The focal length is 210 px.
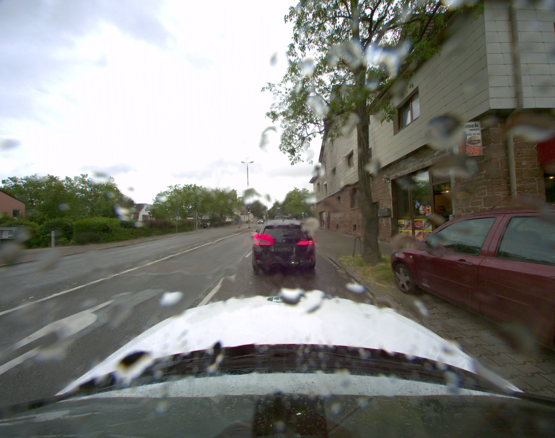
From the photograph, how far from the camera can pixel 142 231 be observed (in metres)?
21.9

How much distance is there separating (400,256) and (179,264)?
21.9 ft

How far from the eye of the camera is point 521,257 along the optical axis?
7.23 ft

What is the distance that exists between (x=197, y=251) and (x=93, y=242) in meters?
12.4

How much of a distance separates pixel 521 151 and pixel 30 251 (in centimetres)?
2398

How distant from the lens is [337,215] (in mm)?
18350

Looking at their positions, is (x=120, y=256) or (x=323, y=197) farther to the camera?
(x=323, y=197)

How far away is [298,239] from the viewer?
5.62 metres

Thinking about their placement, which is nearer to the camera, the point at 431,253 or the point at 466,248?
the point at 466,248

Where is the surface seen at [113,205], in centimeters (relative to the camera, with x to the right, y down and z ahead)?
(-3068, -223, 3786)

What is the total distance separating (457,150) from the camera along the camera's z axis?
5.36 metres

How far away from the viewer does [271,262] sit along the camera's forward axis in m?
5.49

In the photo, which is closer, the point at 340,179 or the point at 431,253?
the point at 431,253

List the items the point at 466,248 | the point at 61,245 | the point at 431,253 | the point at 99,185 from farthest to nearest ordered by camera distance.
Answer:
the point at 99,185 > the point at 61,245 > the point at 431,253 > the point at 466,248

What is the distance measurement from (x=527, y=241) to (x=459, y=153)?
165 inches

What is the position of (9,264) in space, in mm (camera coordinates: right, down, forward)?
(-11737, 2001, 8966)

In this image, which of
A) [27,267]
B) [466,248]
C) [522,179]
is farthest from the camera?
[27,267]

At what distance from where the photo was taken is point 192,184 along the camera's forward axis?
58.4 m

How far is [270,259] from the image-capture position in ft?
18.0

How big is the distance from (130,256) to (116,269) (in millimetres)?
3178

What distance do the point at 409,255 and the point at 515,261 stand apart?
1560mm

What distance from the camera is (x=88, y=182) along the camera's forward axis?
49.0 meters

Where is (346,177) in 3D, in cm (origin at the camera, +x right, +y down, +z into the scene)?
(472, -287, 1514)
